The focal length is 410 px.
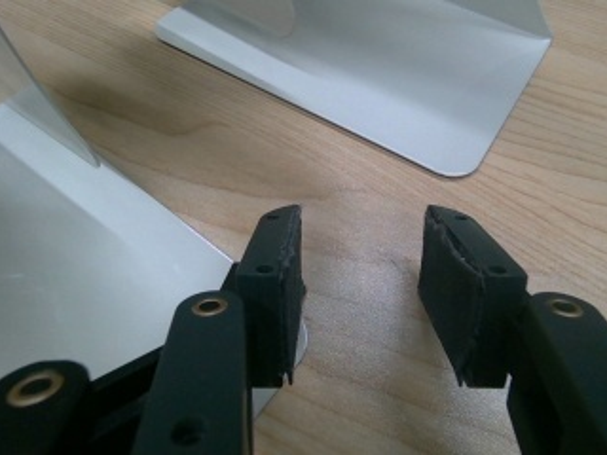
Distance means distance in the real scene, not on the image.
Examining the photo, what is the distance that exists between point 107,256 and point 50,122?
0.178 ft

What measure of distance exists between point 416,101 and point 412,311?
7.6 cm

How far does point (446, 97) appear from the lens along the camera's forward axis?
142mm

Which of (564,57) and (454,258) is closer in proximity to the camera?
(454,258)

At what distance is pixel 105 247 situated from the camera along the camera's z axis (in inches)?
4.73

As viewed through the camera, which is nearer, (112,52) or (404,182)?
(404,182)

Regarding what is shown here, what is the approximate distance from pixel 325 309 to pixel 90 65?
0.433ft

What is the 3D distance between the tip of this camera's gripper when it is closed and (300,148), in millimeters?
43

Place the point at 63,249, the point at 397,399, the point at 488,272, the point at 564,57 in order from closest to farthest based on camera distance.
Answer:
the point at 488,272 < the point at 397,399 < the point at 63,249 < the point at 564,57

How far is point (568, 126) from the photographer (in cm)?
13.4

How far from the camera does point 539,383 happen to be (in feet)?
0.19

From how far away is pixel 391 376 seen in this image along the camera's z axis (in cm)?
9.8

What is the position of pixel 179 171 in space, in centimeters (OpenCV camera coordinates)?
(-3.9, -1.8, 13.3)

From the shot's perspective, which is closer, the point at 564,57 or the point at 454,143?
the point at 454,143

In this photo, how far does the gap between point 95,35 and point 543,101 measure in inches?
6.87

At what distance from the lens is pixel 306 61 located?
154 millimetres

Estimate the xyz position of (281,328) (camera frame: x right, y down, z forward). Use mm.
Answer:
(-4, 18, 72)

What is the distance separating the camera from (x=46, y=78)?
0.16 metres

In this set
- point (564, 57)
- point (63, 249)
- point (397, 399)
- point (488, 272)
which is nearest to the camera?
point (488, 272)

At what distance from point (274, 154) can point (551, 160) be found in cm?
8.9

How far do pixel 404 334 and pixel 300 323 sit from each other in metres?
0.03

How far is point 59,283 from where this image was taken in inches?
4.54

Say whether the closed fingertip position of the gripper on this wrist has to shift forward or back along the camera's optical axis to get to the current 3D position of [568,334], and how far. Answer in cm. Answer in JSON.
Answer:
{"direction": "back", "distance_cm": 5.4}

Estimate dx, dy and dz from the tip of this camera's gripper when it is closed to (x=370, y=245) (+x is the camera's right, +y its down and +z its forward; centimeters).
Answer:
(0.3, -0.1, 0.4)

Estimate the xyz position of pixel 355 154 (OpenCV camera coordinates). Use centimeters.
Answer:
(1.7, -2.4, 13.3)

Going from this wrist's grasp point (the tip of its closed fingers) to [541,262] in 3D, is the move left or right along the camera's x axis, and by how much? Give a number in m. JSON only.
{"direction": "right", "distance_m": 0.050}

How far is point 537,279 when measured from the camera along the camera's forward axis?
10.8 cm
